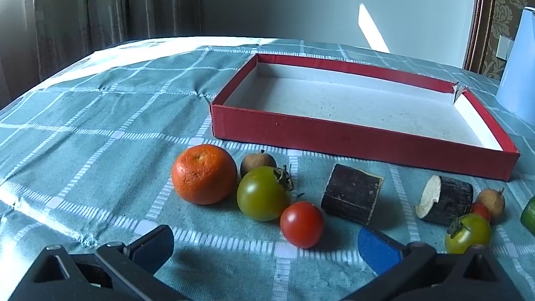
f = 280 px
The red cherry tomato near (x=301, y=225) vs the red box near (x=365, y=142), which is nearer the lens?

The red cherry tomato

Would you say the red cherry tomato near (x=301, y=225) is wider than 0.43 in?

Yes

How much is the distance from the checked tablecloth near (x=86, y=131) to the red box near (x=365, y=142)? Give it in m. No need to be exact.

~0.28 m

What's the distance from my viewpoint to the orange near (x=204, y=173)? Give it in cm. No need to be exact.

~17 cm

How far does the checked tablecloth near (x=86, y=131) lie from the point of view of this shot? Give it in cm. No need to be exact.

~26 cm

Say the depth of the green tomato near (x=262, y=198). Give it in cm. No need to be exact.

~16 cm

